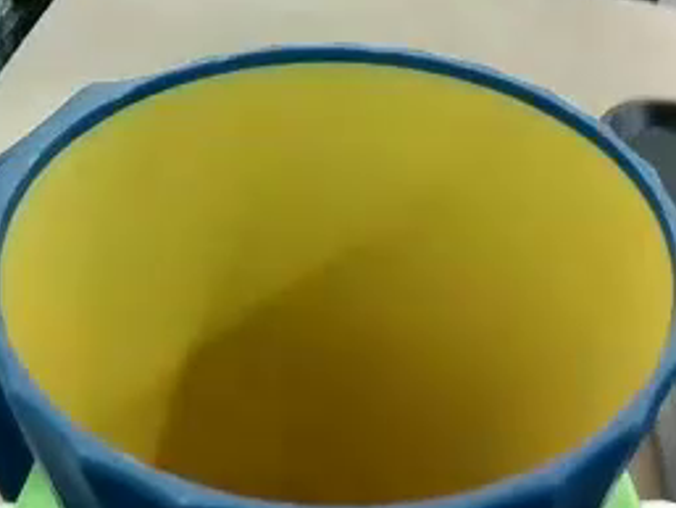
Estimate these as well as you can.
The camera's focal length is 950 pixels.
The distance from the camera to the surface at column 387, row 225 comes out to 5.2 inches.
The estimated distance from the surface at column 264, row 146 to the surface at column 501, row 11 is 19.4 inches.
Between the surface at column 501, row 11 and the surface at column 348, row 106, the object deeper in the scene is the surface at column 501, row 11.
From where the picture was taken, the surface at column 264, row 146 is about 5.0 inches away.
